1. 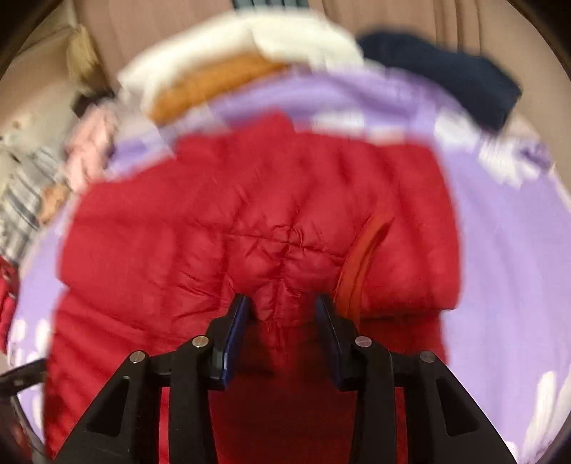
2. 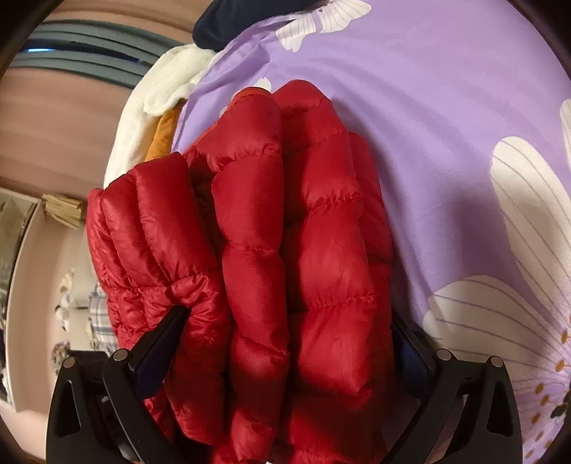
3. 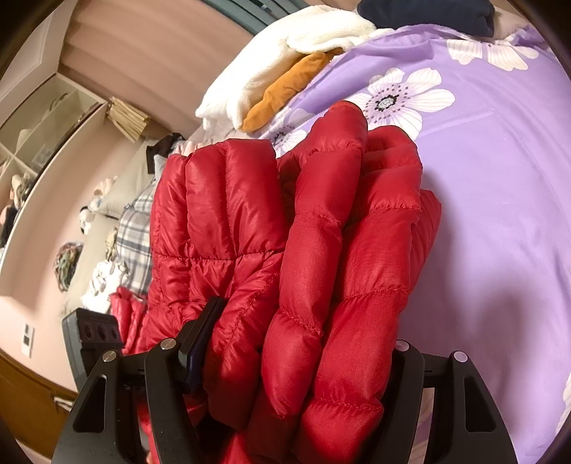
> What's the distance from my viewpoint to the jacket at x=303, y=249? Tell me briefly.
The jacket at x=303, y=249 sits 8 cm from the camera.
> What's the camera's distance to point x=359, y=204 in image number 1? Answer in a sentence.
Point x=359, y=204 in image number 1 is at a depth of 15 cm.
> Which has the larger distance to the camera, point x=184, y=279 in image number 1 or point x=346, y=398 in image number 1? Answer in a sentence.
Of point x=184, y=279 in image number 1 and point x=346, y=398 in image number 1, the more distant from the viewpoint is point x=184, y=279 in image number 1.
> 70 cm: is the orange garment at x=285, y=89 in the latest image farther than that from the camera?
no
